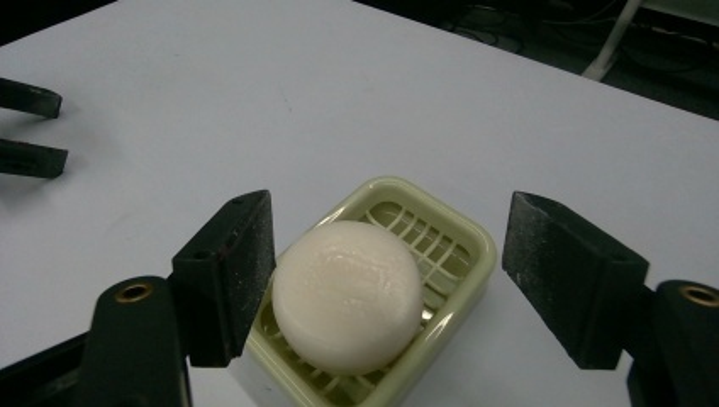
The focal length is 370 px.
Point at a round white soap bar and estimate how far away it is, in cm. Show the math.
Position in the image: (348, 284)
Edge pixels: (347, 221), (347, 373)
Size in pixels = 373 - 221 = 152 px
Real size: about 6.5 cm
Distance from the camera = focal length * real size / size in pixels = 370 * 6.5 / 152 = 15.8 cm
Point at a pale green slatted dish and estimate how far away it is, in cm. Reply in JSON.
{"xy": [450, 245], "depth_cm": 20.5}
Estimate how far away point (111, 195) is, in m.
0.262
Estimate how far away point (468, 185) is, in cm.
25.1
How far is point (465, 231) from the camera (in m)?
0.193
